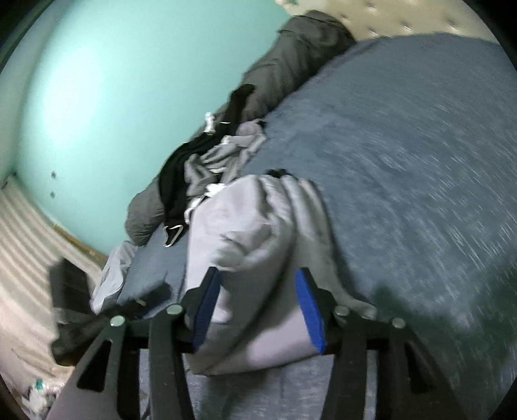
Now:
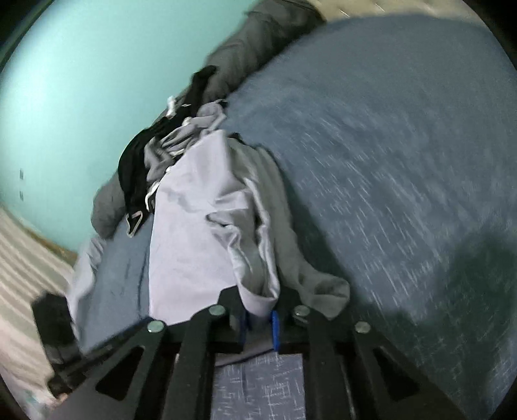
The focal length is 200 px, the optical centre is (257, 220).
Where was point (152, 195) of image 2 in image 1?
[192, 211]
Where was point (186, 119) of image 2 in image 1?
[226, 137]
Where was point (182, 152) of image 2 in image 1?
[223, 170]
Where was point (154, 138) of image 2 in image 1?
[194, 155]
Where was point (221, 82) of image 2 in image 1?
[260, 102]
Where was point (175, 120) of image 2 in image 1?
[215, 137]
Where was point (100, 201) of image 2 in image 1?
[136, 209]
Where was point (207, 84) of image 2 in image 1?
[246, 103]
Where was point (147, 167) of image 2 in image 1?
[187, 182]
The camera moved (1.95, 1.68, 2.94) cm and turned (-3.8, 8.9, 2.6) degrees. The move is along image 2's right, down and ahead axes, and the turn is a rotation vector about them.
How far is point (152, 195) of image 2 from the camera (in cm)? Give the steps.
Same point in image 1: (192, 211)
Lens distortion: too large to triangulate
Depth ~ 54.4 cm
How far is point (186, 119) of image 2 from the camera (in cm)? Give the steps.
Same point in image 1: (226, 137)
Lens distortion: too large to triangulate
Depth ~ 65.1 cm
